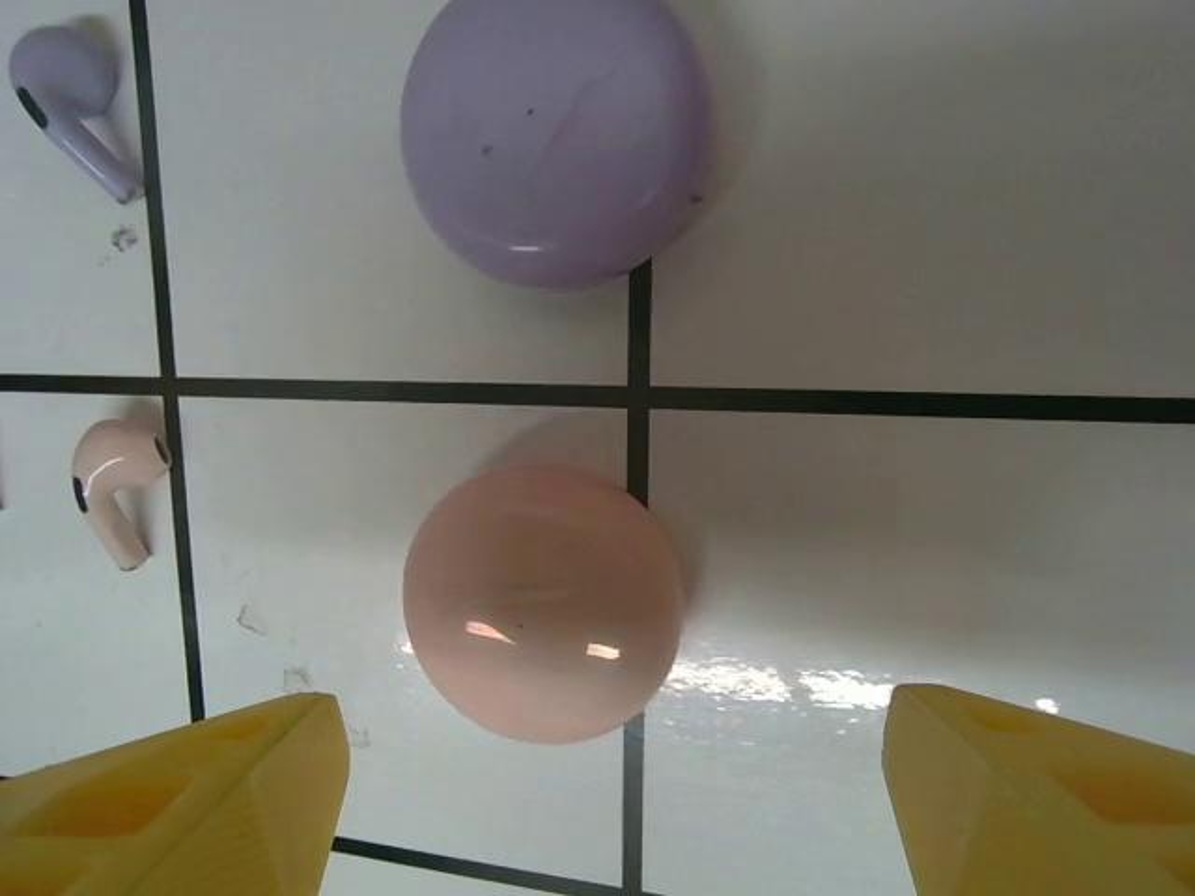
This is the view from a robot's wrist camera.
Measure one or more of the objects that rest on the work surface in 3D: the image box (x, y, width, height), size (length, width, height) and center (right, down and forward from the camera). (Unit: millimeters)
1. pink round case: [403, 469, 282, 276]; [46, 44, 20]; [-9, 27, 129] mm

